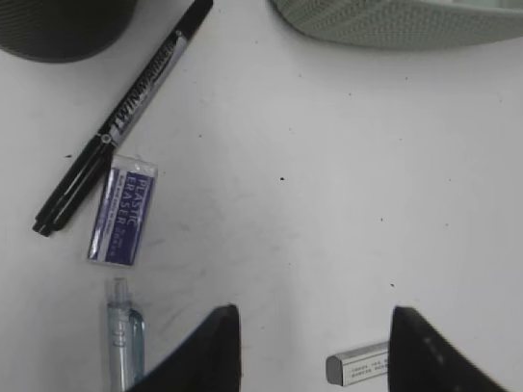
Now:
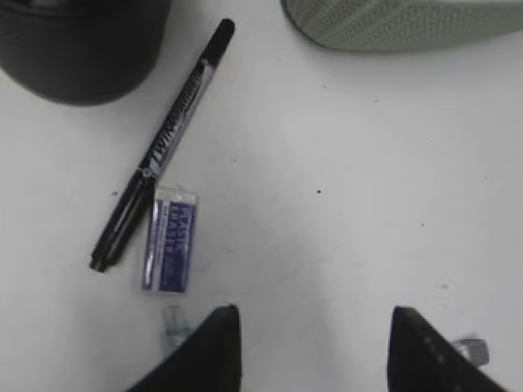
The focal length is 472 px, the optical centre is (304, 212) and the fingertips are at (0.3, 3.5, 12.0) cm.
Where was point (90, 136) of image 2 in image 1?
[48, 94]
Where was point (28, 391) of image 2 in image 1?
out of view
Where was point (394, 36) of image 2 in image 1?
[374, 31]
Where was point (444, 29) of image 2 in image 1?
[423, 30]
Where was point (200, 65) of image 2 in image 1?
[174, 36]
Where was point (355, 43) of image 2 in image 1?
[335, 34]
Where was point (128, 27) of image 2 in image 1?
out of view
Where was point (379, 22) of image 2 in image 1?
[360, 15]
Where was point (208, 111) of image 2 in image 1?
[178, 83]
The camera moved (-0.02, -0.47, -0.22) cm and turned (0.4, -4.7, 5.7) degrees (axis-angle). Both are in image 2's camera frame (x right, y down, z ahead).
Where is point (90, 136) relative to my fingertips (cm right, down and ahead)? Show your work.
In image 1: (48, 94)
Lens distortion: small, but there's too little parallax to triangulate reliably
Depth ≈ 22.5 cm
Right of the camera = (x − centre x) × depth / focal length = (90 − 304) × 22.5 / 472 = -10.2 cm
Down from the camera = (y − centre y) × depth / focal length = (136 − 212) × 22.5 / 472 = -3.6 cm
Offset = (right, down, depth) − fingertips = (-10.2, -3.6, 22.5) − (0.3, 3.5, 12.0) = (-10.5, -7.1, 10.5) cm
Would closing now pinch that exact spot? no
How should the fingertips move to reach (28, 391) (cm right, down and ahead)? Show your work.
In image 1: out of view, so can't triangulate
Depth ≈ 21.1 cm
Right of the camera ≈ -12.2 cm
Down from the camera ≈ 7.9 cm
Offset = (right, down, depth) − fingertips = (-12.2, 7.9, 21.1) − (0.3, 3.5, 12.0) = (-12.5, 4.4, 9.1) cm
Would closing now pinch that exact spot? no
